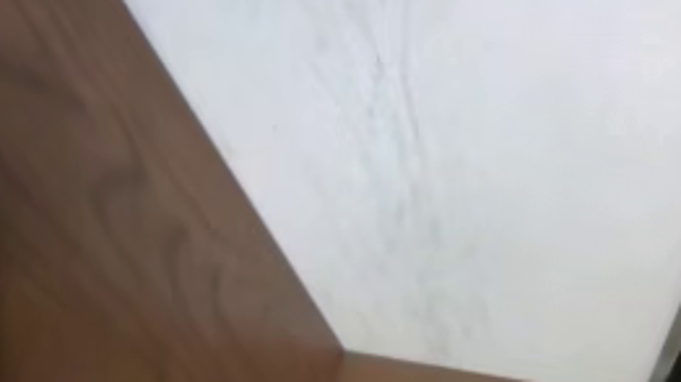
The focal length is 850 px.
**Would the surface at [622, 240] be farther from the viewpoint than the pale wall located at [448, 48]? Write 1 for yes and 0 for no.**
1

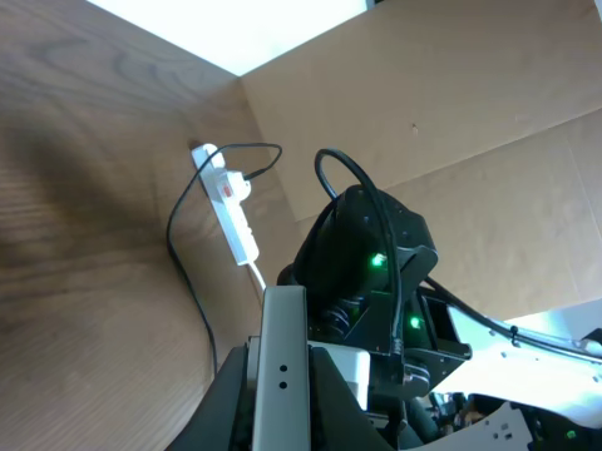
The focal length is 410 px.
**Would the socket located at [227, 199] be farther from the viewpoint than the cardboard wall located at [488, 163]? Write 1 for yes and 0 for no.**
0

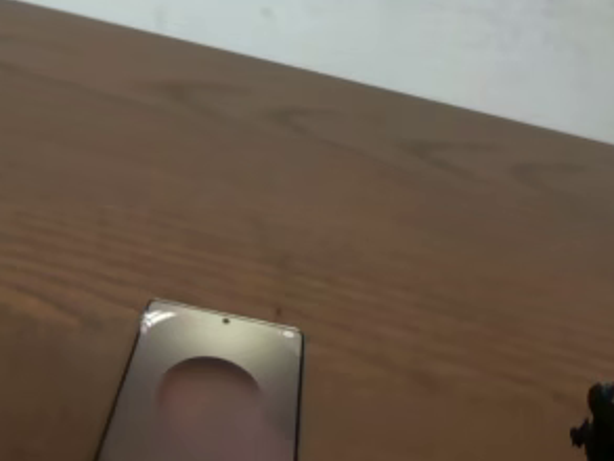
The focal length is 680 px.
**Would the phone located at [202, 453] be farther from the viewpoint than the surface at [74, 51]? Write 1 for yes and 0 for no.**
0

